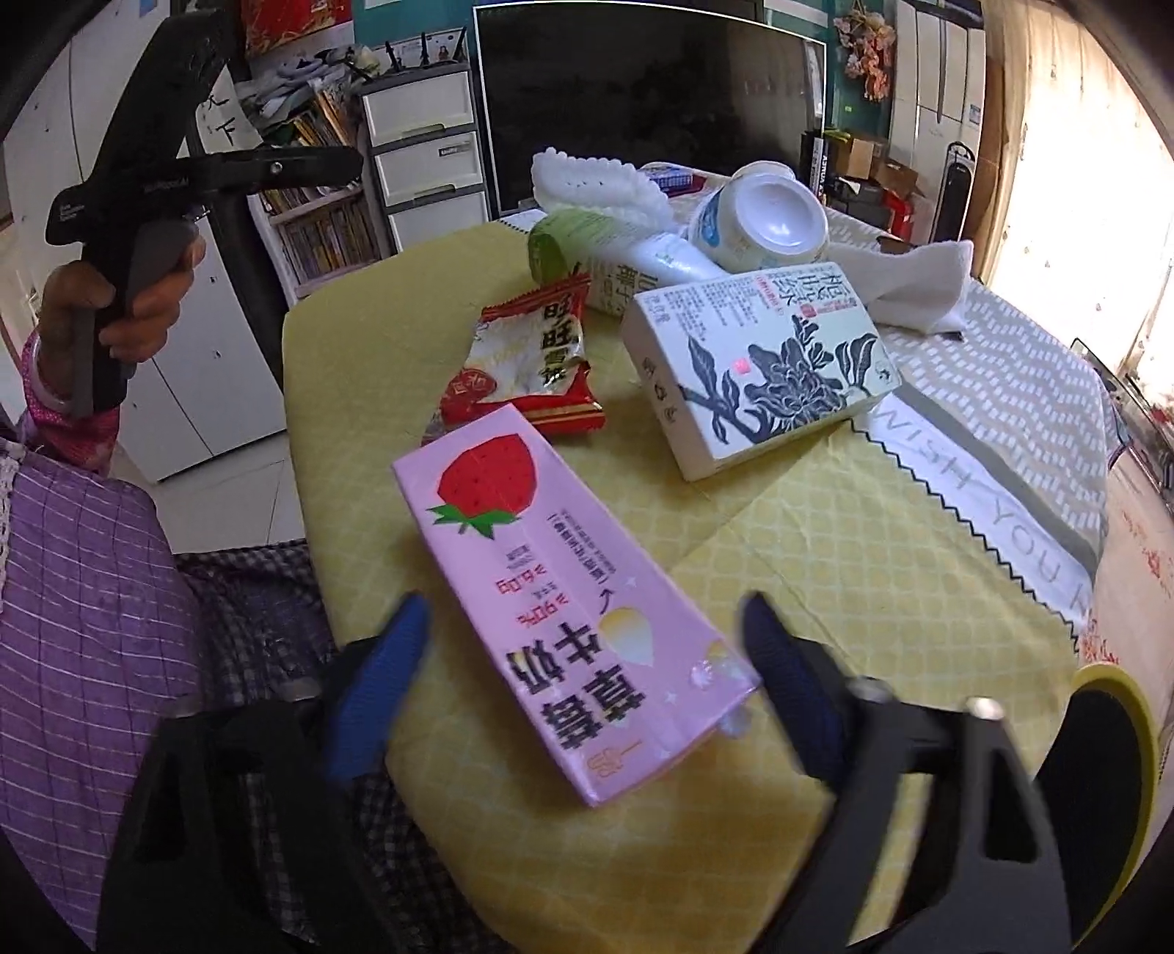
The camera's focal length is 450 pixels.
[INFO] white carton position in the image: <756, 368>
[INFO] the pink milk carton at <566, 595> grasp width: 5 cm
